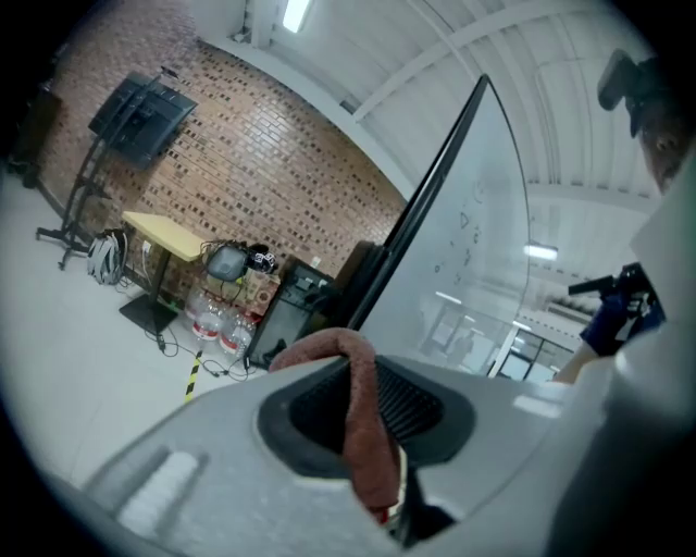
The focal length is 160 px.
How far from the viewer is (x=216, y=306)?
100.6cm

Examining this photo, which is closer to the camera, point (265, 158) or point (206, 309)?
point (206, 309)

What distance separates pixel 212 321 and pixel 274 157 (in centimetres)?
150.2

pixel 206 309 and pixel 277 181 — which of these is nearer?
pixel 206 309

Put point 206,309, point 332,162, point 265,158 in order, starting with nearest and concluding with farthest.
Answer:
point 206,309 → point 265,158 → point 332,162

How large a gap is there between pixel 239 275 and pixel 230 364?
73.6cm

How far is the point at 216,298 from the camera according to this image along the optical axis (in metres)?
1.004

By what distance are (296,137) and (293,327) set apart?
1791 mm

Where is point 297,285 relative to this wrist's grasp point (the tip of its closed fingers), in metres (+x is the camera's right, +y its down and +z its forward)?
(-0.463, 0.007, 1.143)

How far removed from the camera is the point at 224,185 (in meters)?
1.113

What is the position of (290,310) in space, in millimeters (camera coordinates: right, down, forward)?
(-519, 263, 1264)

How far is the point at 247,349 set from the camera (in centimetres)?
114.4

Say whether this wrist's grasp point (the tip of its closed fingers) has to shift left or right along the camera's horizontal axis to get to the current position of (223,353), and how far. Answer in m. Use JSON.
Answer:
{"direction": "left", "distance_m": 1.031}

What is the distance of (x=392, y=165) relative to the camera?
1.844 m

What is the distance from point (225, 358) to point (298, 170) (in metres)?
1.776

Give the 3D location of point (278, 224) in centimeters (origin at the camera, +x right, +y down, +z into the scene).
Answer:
(-72.3, -50.5, 144.1)

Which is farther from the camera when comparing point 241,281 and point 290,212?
point 290,212

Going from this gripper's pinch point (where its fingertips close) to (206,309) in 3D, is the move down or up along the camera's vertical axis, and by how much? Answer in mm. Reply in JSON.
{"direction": "down", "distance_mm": 179}

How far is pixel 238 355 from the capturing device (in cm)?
108.1

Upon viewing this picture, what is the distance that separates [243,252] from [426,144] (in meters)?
2.165

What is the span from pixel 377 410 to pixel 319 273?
129.7cm

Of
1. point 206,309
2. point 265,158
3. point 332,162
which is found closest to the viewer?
point 206,309

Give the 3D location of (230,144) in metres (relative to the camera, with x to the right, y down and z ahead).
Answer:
(-1.122, -1.199, 1.019)

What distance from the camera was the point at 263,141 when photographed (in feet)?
3.788

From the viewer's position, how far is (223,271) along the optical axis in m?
0.901

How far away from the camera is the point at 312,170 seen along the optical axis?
144.4cm

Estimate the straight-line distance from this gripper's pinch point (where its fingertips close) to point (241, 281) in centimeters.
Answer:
124.8
